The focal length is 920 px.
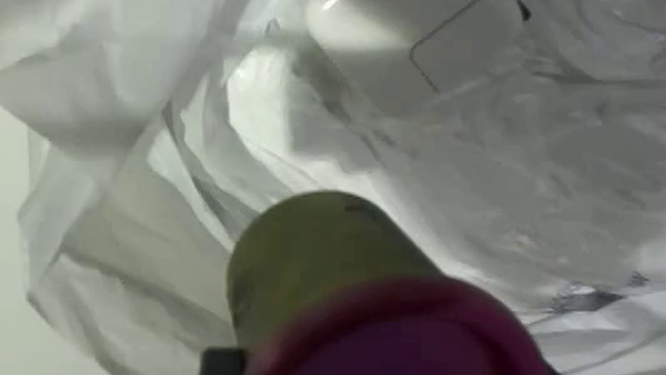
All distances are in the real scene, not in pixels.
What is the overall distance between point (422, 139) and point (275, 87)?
4.7 cm

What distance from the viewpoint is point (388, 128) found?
0.937 ft

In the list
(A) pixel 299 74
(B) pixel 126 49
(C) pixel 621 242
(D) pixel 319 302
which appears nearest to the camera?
(D) pixel 319 302

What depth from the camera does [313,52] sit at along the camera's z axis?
0.268 m

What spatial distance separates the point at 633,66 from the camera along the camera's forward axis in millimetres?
280

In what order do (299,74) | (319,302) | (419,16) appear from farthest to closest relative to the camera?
(299,74)
(419,16)
(319,302)

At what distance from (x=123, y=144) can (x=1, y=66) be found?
0.035 metres

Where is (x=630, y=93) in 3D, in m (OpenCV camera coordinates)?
(0.084, -0.026, 0.284)

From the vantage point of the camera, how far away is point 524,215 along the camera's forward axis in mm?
303

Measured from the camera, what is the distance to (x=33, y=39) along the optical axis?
0.202 meters

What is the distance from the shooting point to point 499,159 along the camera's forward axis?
11.60 inches

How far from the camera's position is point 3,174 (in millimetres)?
288

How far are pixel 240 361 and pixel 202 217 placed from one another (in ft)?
0.376

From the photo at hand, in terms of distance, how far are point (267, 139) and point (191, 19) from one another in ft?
0.299

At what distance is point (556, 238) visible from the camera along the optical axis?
30.6 centimetres

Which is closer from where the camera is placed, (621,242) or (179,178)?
(179,178)

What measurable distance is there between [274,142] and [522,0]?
8.1 cm

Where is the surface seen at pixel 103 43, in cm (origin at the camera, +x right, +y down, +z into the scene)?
(-5.0, -3.1, 19.9)

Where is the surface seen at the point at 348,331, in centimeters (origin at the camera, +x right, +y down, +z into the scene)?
(0.2, 2.1, 13.8)

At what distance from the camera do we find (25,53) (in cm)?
20.1

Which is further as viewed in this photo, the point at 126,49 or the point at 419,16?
the point at 419,16

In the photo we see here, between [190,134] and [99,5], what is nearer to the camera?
[99,5]

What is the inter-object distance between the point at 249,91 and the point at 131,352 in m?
0.101
